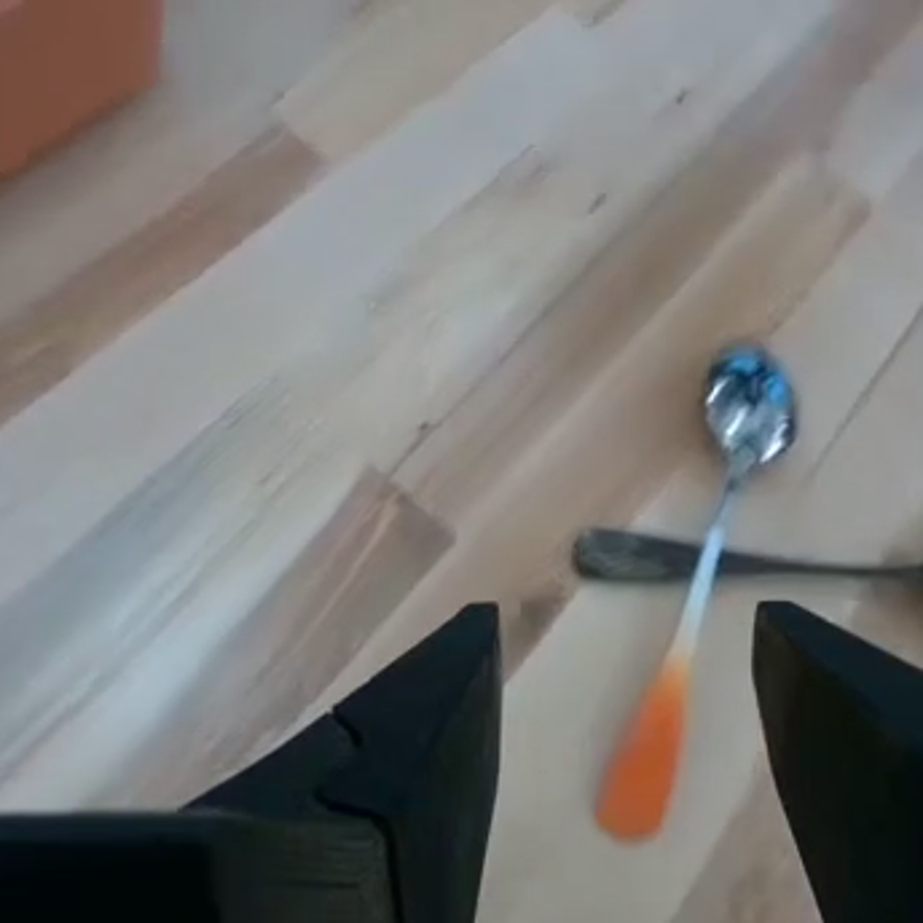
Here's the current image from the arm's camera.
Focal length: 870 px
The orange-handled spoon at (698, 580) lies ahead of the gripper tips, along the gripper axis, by 7.4 inches.
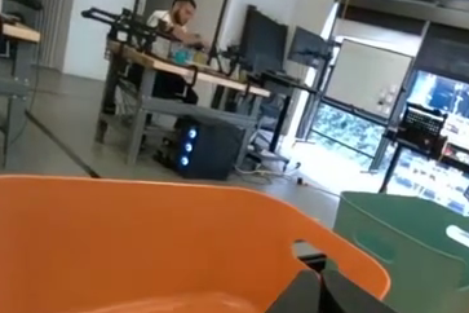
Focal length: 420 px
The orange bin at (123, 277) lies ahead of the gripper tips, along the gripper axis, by 8.8 inches.
